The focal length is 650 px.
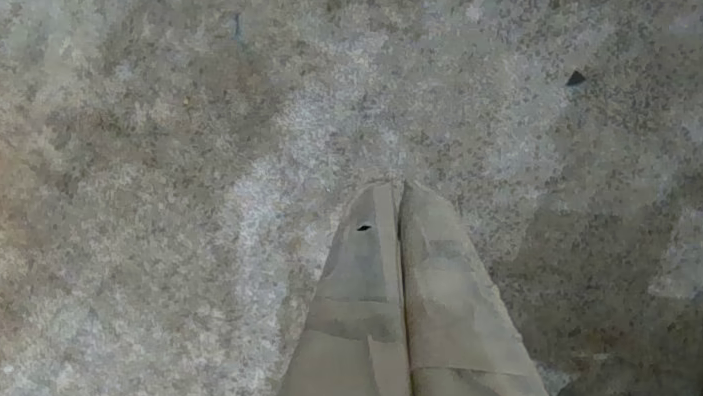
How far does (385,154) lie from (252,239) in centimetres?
12.3

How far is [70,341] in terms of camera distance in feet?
1.709

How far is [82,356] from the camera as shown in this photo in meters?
0.523

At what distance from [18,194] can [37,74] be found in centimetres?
9.5

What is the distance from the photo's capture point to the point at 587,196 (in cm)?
49.7

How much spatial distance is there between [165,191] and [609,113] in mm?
341

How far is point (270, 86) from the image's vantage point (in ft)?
1.598

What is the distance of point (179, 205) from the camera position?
1.647 ft

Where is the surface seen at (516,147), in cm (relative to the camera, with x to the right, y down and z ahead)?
(12.3, -3.7, 49.2)

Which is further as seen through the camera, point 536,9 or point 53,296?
point 53,296

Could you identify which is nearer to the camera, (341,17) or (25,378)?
(341,17)

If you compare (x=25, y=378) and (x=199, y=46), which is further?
(x=25, y=378)

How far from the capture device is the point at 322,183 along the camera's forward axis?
498 mm

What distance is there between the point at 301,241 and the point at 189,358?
0.449 ft

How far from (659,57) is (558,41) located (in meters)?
0.075

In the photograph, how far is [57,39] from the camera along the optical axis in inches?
19.04

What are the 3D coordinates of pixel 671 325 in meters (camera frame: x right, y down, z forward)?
(0.253, 0.102, 0.512)

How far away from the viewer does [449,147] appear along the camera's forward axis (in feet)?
1.616

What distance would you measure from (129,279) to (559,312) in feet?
1.131

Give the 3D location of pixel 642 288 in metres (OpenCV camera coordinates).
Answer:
(0.228, 0.072, 0.507)

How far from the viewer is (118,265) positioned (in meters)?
0.510
